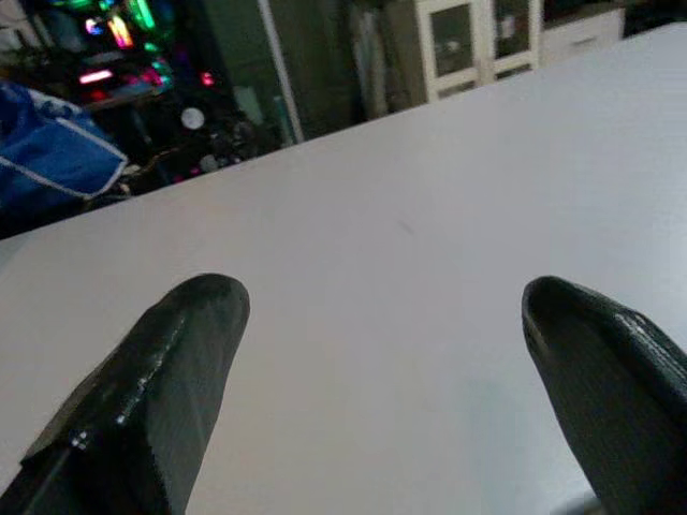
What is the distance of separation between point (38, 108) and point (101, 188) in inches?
6.41

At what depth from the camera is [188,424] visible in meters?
0.071

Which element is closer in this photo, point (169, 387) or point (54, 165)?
point (169, 387)

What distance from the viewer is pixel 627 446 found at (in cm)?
6.7

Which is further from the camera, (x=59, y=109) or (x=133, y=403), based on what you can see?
(x=59, y=109)

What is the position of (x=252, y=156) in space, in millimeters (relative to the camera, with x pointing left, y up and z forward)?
(202, 220, 932)

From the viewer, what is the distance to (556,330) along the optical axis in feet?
0.285

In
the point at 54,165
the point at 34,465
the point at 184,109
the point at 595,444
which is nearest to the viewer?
the point at 34,465

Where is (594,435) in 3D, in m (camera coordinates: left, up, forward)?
(-0.043, -0.030, 0.075)

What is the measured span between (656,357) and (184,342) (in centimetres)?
7.3

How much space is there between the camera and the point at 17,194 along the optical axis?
69.5cm

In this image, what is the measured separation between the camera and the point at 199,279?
0.298ft

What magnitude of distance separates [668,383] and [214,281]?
81 millimetres

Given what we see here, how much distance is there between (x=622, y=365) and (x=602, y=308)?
0.012 metres

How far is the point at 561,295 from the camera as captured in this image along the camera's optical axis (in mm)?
87

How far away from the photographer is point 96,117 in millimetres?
919

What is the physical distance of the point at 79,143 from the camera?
2.422 feet

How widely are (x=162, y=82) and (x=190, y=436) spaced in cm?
109.0

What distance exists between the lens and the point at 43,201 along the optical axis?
0.713m

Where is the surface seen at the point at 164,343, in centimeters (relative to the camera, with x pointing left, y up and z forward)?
(2.8, -1.3, 6.8)

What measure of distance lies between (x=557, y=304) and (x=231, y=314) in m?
0.068

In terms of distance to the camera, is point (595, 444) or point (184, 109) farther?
point (184, 109)

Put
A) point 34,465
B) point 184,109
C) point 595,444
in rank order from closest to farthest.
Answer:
1. point 34,465
2. point 595,444
3. point 184,109
